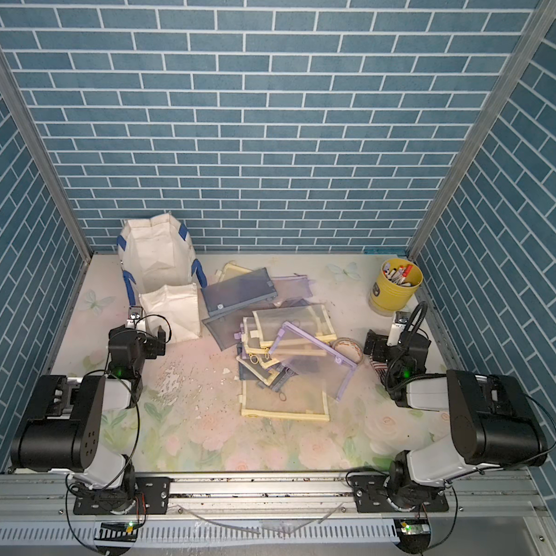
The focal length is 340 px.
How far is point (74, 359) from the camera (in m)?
0.965
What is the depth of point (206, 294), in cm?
111.5
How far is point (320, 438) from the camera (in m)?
0.836
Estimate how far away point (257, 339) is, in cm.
93.9
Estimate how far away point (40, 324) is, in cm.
98.8
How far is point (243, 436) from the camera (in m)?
0.841
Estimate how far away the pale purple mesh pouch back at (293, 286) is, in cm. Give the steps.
True size ≈ 13.2 cm
Endpoints: (273, 288), (313, 284)
Apparent size = √((313 − 273)² + (288 − 284)²) = 40 px
Distance from the camera = focal length × true size / apparent size = 340 × 13.2 / 40 = 112.2 cm
